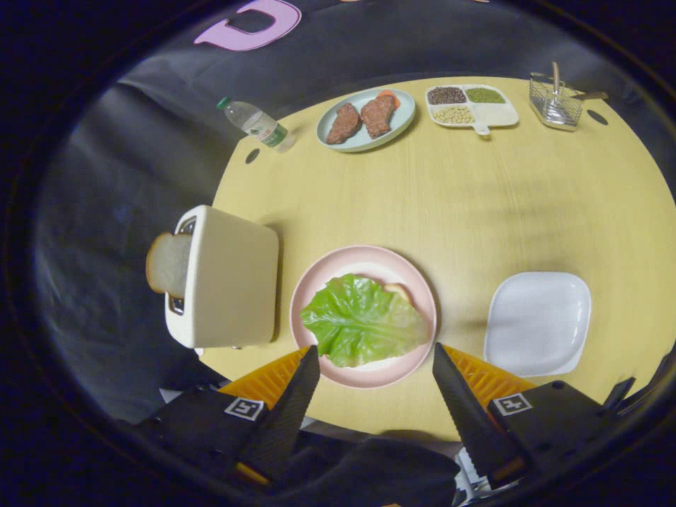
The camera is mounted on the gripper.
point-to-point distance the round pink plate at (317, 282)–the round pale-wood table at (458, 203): 23.6 cm
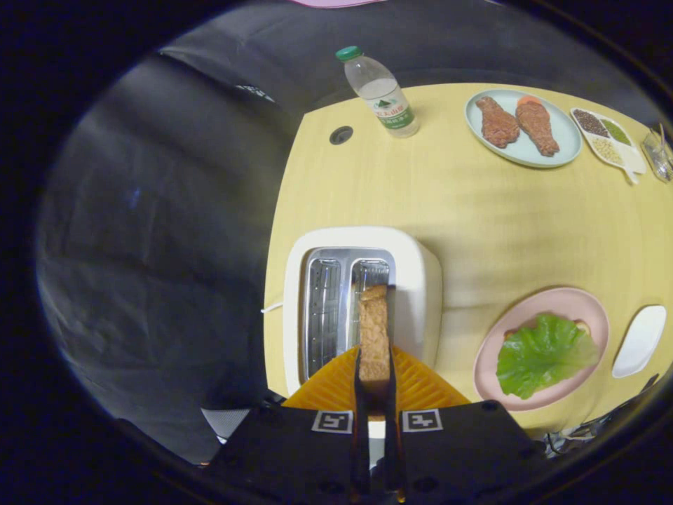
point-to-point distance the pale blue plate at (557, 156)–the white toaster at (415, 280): 33.4 cm
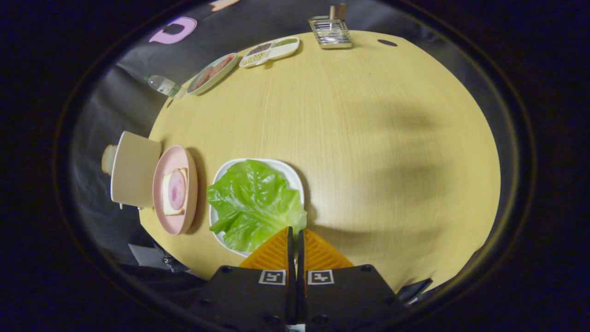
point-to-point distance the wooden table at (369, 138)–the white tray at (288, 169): 10.2 cm
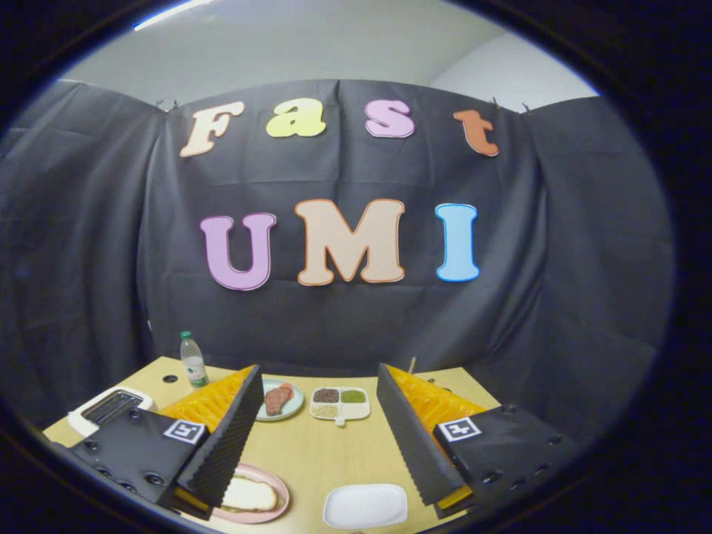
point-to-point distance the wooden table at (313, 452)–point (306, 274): 61.1 cm
